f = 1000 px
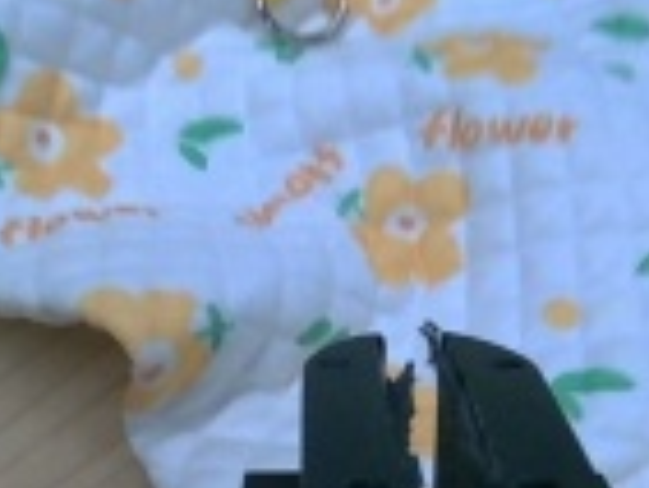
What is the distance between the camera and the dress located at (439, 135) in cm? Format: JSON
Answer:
{"value_cm": 21.1}
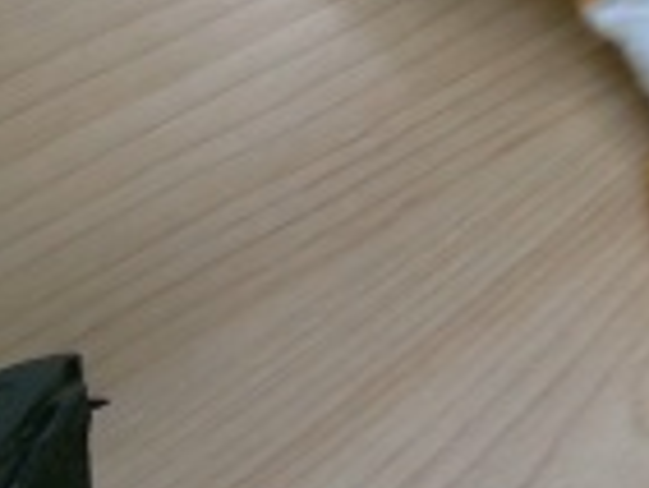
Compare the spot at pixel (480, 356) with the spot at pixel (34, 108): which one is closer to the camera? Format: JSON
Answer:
{"value": "spot at pixel (480, 356)"}
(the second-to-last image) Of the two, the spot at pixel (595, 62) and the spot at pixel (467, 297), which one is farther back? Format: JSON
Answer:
{"value": "spot at pixel (595, 62)"}
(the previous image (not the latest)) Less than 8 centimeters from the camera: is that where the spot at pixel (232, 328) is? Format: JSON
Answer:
{"value": false}
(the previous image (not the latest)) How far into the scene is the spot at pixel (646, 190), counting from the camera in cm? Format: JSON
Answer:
{"value_cm": 20.2}
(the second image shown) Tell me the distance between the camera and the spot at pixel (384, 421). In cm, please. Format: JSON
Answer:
{"value_cm": 15.5}
